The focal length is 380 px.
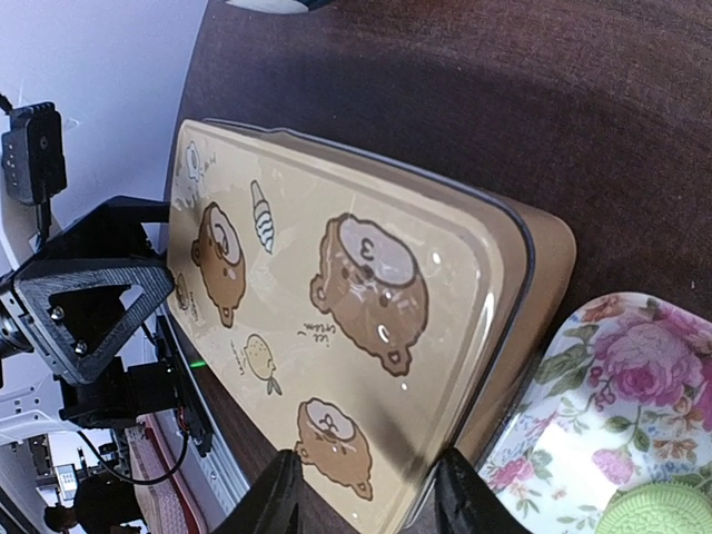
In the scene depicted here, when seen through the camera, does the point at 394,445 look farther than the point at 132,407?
No

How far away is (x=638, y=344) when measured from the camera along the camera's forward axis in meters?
0.088

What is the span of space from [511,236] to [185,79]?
1.470ft

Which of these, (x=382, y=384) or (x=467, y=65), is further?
(x=467, y=65)

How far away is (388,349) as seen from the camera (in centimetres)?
9.2

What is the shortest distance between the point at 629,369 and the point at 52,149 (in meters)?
0.283

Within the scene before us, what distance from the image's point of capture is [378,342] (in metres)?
0.094

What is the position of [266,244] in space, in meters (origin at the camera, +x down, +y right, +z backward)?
(-0.007, -0.033, -0.126)

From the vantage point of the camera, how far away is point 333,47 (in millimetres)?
181

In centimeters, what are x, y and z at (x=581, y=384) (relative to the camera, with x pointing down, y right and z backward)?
(3.8, 6.9, -10.1)

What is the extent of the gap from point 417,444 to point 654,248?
0.086 m

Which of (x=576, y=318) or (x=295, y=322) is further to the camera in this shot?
(x=295, y=322)

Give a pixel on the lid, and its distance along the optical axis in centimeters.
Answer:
(367,300), 9.5 centimeters

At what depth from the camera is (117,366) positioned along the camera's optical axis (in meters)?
0.371

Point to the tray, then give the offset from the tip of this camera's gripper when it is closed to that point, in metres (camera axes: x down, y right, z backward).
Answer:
[623,378], offset (-0.020, 0.076, 0.002)

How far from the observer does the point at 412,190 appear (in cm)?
8.3

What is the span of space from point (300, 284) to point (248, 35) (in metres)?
0.245

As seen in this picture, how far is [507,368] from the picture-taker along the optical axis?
0.293ft

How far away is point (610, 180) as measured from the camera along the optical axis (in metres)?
0.094
